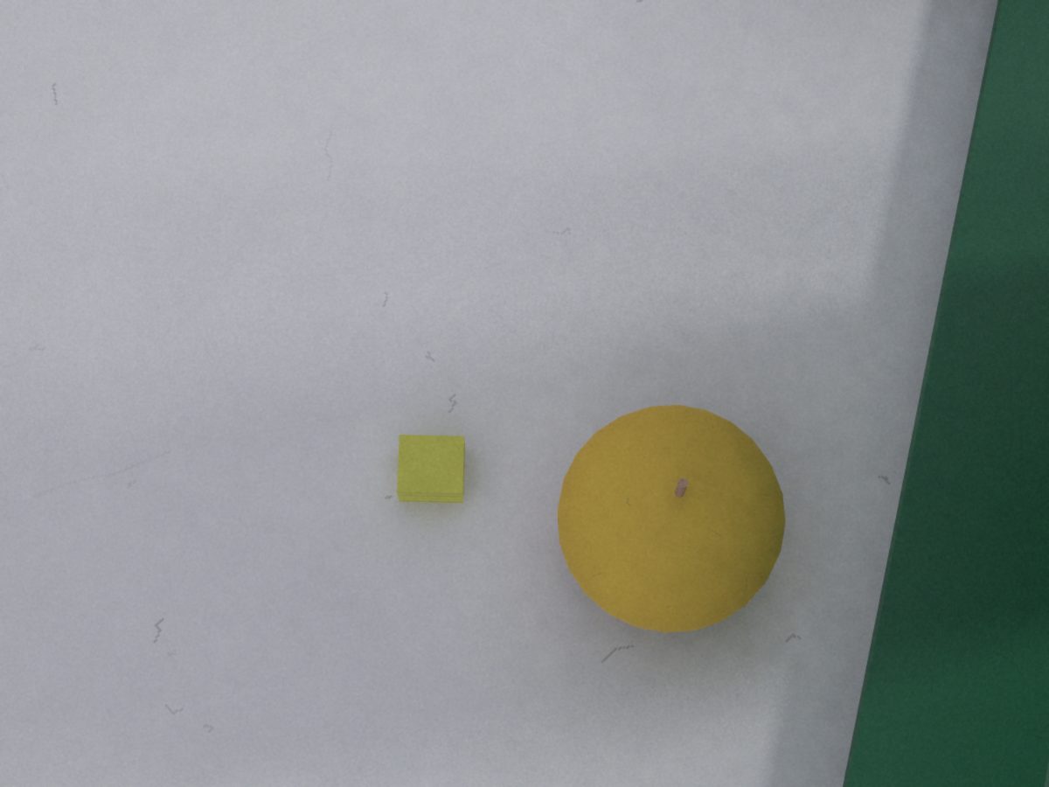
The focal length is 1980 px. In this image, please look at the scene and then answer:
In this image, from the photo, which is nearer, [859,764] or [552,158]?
[859,764]

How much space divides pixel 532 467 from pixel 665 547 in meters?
0.073

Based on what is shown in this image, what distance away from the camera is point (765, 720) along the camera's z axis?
552 mm

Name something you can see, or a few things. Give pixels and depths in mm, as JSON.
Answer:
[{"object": "block", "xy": [431, 469], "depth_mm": 560}]

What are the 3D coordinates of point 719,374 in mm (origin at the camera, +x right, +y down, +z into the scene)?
(57, -6, 581)

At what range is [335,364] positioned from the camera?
0.581 meters

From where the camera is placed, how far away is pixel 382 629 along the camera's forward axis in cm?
55.8

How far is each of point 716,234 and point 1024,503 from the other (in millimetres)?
119

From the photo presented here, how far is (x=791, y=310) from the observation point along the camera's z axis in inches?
23.12

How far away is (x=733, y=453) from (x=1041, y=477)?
10.3 centimetres

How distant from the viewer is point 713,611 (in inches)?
20.58

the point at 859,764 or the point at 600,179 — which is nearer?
the point at 859,764

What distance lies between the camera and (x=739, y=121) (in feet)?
1.984

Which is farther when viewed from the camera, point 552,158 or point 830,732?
point 552,158

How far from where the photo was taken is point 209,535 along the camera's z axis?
0.565 metres

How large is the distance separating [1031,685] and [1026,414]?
78 mm

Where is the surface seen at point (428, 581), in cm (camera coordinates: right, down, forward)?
(-2.7, 5.3, 56.2)

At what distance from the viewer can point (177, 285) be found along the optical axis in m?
0.587
